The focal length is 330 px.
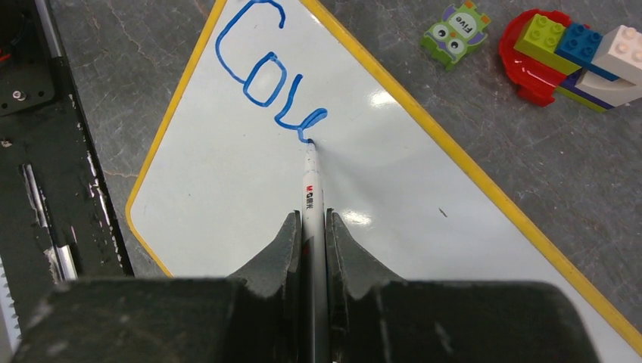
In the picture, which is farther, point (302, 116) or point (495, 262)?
point (302, 116)

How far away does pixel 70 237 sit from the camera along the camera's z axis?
0.345 meters

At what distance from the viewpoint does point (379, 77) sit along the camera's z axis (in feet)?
0.525

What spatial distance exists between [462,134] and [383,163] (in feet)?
0.756

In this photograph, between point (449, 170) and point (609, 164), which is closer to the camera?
point (449, 170)

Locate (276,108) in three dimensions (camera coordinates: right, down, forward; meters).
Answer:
(-0.026, -0.044, 0.195)

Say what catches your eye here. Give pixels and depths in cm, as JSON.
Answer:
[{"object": "red dish", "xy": [526, 79], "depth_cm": 34.7}, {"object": "marker", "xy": [310, 182], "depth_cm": 15.8}]

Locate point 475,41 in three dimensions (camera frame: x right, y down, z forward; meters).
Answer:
(0.171, -0.154, 0.355)

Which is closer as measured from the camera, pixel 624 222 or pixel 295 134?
pixel 295 134

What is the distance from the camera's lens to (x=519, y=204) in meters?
0.353

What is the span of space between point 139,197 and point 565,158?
0.443 meters

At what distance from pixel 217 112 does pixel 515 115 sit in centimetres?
32.4

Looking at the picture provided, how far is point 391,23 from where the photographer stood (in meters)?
0.376

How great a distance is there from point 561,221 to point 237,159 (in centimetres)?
34.8

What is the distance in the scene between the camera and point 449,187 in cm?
16.1

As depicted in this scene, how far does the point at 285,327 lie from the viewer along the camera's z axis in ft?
0.229

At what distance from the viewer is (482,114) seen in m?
0.364

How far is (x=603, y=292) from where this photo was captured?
344 millimetres
